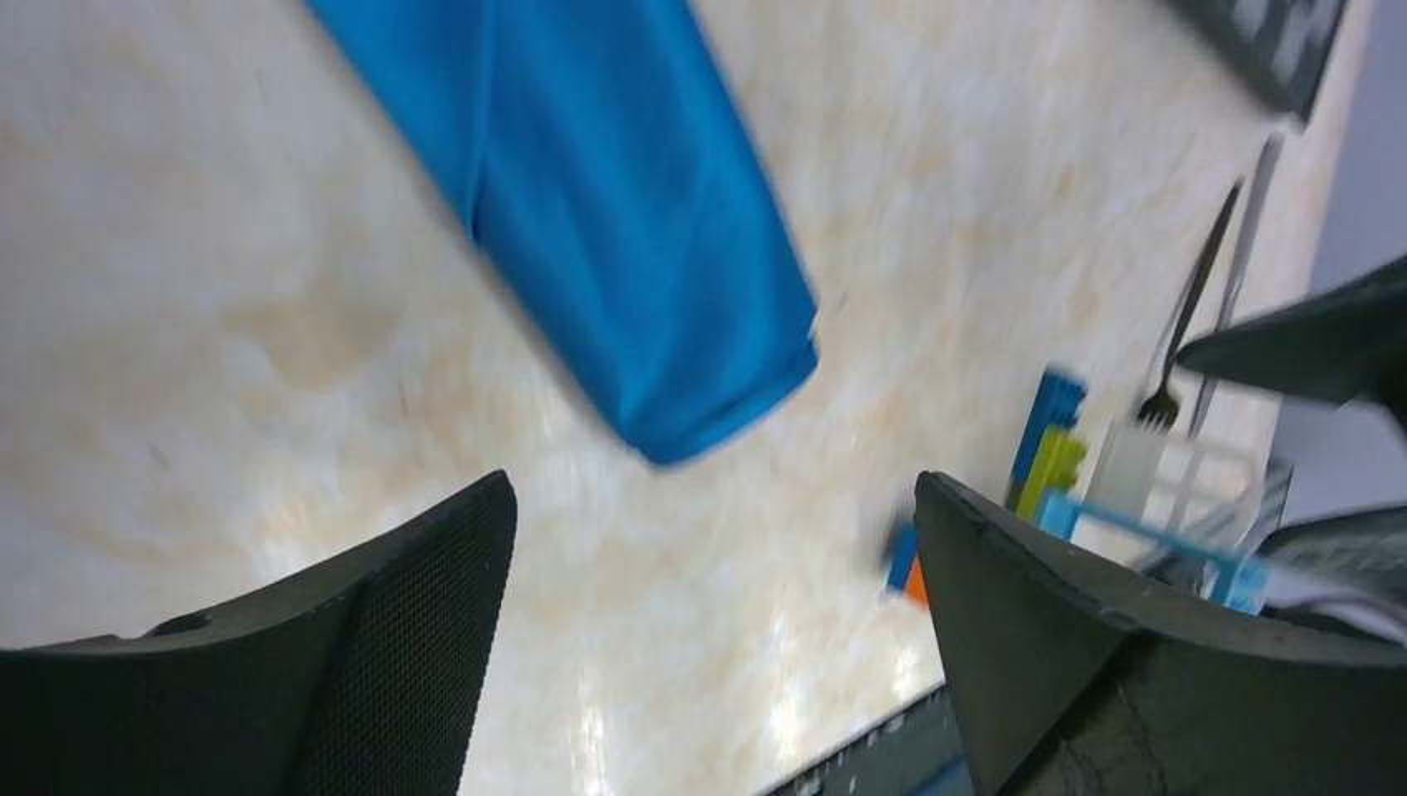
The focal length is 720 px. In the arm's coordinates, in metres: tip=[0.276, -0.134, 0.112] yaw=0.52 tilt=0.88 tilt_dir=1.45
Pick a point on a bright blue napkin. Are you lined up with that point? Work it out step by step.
Bright blue napkin: pixel (555, 98)
Spot straight below the gripper: (537, 408)
Gap right in the picture ≈ -0.002 m
Gap up in the picture ≈ 0.087 m
Picture right, in the arm's axes = (cos(yaw), sin(yaw)) = (cos(0.52), sin(0.52)) = (0.868, 0.497)
Picture up, in the arm's axes = (-sin(yaw), cos(yaw)) = (-0.497, 0.868)
Move = gap right * picture right + gap up * picture up = -0.002 * (0.868, 0.497) + 0.087 * (-0.497, 0.868) = (-0.045, 0.075) m
Goal = tip + move = (0.276, -0.134) + (-0.045, 0.075) = (0.231, -0.059) m
Length of the move = sqrt((-0.045)^2 + 0.075^2) = 0.087 m
Lined up (within 0.02 m)? 0.087 >= 0.02, so no
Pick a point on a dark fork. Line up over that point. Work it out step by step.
Dark fork: pixel (1160, 407)
Spot straight below the gripper: (537, 408)
Gap right in the picture ≈ 0.429 m
Gap up in the picture ≈ -0.052 m
Picture right, in the arm's axes = (cos(yaw), sin(yaw)) = (cos(0.52), sin(0.52)) = (0.868, 0.497)
Picture up, in the arm's axes = (-sin(yaw), cos(yaw)) = (-0.497, 0.868)
Move = gap right * picture right + gap up * picture up = 0.429 * (0.868, 0.497) + (-0.052) * (-0.497, 0.868) = (0.398, 0.168) m
Goal = tip + move = (0.276, -0.134) + (0.398, 0.168) = (0.674, 0.034) m
Length of the move = sqrt(0.398^2 + 0.168^2) = 0.432 m
Already lined up (within 0.02 m)? 0.432 >= 0.02, so no
